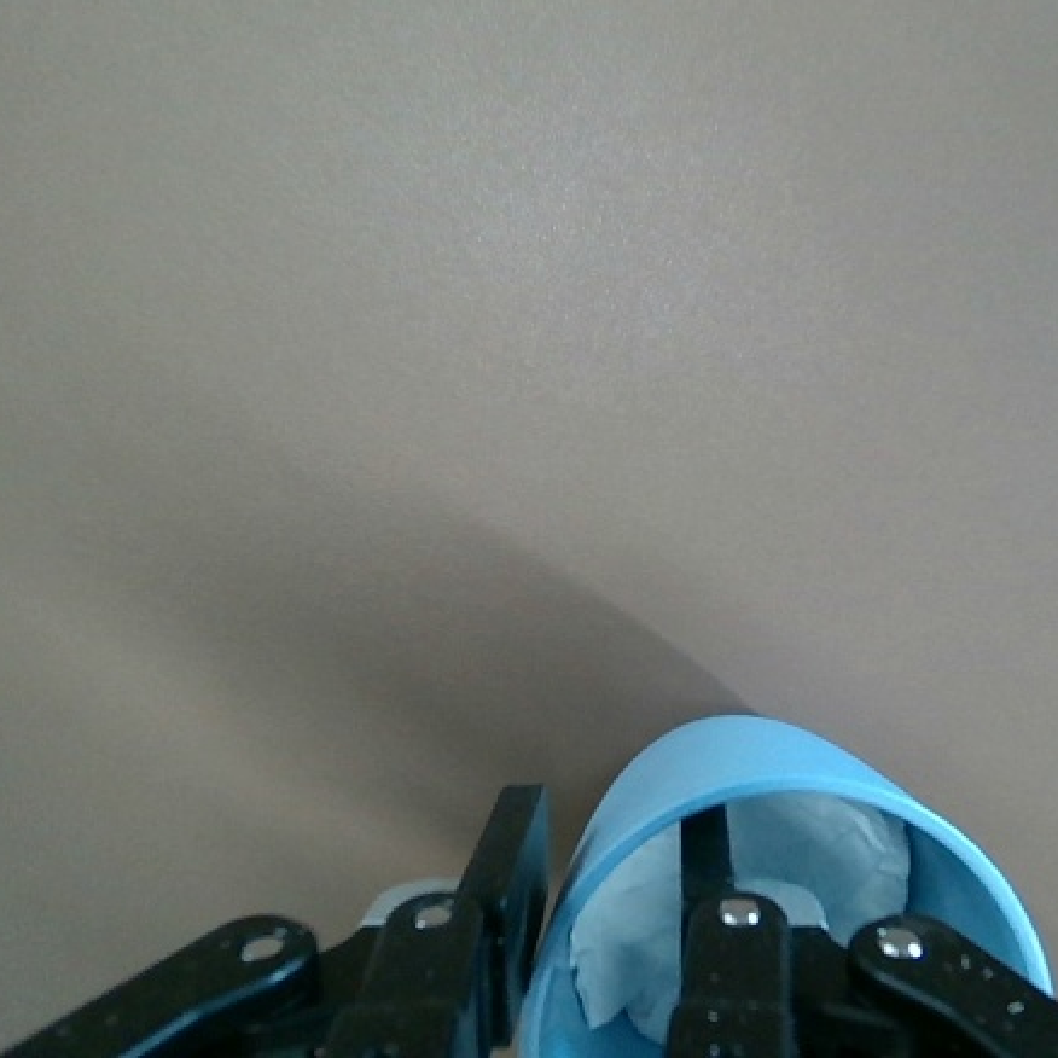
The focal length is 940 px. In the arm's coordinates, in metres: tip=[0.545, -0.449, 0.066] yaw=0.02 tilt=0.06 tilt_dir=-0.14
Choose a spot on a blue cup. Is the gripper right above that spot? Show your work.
Blue cup: at (696, 781)
Where the gripper would land: (611, 832)
Offset right in the image ≈ 0.014 m
Offset up in the image ≈ 0.013 m
Image right, in the arm's axes = (cos(yaw), sin(yaw)) = (cos(0.02), sin(0.02)) = (1.000, 0.020)
Image up, in the arm's axes = (-sin(yaw), cos(yaw)) = (-0.020, 1.000)
Move = offset right × image right + offset up × image up = 0.014 × (1.000, 0.020) + 0.013 × (-0.020, 1.000) = (0.014, 0.013) m
New position = tip + move = (0.545, -0.449) + (0.014, 0.013) = (0.559, -0.436) m
Distance to move = √(0.014² + 0.013²) = 0.019 m
Lined up (within 0.02 m)? 0.019 < 0.02, so yes
